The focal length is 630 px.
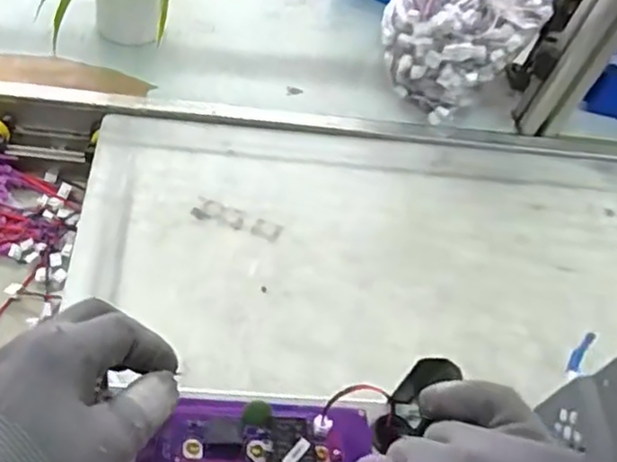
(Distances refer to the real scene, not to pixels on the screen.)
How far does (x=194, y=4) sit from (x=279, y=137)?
269mm

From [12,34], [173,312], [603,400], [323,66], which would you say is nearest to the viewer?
[603,400]

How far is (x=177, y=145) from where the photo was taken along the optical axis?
0.686 m

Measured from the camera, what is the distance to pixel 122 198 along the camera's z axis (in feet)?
2.060

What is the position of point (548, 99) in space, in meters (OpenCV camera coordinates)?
(0.243, -0.145, 0.762)

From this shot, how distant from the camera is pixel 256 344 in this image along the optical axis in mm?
570

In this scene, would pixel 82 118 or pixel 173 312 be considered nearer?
pixel 173 312

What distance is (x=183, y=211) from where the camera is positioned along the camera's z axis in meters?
0.635

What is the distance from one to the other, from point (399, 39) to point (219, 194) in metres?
0.284

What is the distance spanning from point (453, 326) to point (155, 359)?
35.0cm

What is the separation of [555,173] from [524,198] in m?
0.054

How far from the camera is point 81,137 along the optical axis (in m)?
0.720

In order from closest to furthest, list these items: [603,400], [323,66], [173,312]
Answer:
[603,400] < [173,312] < [323,66]

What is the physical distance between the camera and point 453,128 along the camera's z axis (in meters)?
0.771

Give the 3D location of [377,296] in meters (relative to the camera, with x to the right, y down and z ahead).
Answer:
(0.056, 0.058, 0.626)

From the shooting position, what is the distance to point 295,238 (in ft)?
2.119

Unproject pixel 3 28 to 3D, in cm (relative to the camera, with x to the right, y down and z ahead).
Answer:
(-37.5, -25.3, 70.8)

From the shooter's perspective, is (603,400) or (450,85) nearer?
(603,400)

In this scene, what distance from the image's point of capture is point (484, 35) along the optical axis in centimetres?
71.8

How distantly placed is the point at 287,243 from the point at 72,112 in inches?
12.21

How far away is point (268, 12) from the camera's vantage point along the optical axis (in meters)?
0.888

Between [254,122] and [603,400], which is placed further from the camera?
[254,122]

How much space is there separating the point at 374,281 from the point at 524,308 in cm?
13.4
